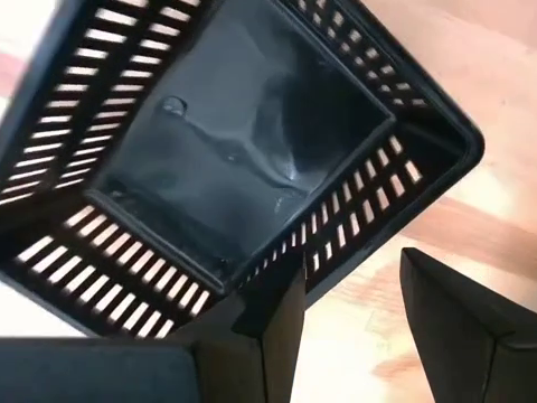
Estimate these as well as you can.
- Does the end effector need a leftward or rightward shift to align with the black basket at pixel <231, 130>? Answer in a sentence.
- For alignment with the black basket at pixel <231, 130>, the direction of travel is left.
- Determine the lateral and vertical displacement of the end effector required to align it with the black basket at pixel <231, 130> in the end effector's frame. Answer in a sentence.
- To center the black basket at pixel <231, 130> on the tool axis, the gripper moves 2.1 inches left and 1.2 inches up.
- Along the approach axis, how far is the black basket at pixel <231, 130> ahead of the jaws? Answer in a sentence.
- To be level with the black basket at pixel <231, 130>, the gripper must still advance 3.0 inches.
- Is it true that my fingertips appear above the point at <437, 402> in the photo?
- Yes.
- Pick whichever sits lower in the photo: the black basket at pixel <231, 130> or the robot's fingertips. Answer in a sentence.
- In the photo, the robot's fingertips appear lower than the black basket at pixel <231, 130>.
